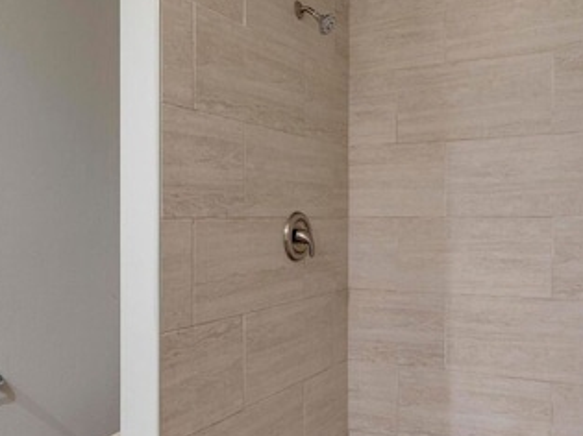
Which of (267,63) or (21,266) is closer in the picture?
(267,63)

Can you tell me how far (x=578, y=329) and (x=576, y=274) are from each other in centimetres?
19

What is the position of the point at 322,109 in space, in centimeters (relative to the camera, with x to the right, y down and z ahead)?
(12, -40, 230)

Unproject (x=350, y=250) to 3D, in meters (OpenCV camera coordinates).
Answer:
(0.24, 0.13, 2.48)

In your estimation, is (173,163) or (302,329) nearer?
(173,163)

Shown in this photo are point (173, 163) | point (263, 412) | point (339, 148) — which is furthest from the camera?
point (339, 148)

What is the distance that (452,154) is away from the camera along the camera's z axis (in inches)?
88.8

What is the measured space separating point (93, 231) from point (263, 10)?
1343 millimetres

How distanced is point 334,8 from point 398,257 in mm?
996

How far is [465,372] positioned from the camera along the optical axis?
222cm

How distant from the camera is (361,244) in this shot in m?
2.45

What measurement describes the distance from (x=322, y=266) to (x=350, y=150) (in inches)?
19.8

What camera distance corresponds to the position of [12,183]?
2473mm

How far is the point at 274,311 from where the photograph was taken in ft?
6.63

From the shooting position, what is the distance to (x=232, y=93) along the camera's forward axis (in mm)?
1831

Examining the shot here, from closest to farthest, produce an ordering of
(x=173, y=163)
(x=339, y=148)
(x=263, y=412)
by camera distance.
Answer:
(x=173, y=163) < (x=263, y=412) < (x=339, y=148)

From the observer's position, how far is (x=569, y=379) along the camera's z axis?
2031mm

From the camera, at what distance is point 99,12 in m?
2.83

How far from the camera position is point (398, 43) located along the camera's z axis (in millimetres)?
2387

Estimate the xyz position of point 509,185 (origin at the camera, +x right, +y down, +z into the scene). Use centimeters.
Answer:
(78, -12, 214)

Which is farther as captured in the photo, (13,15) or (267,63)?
(13,15)

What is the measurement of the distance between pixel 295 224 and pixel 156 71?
74cm

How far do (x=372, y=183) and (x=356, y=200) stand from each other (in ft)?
0.32
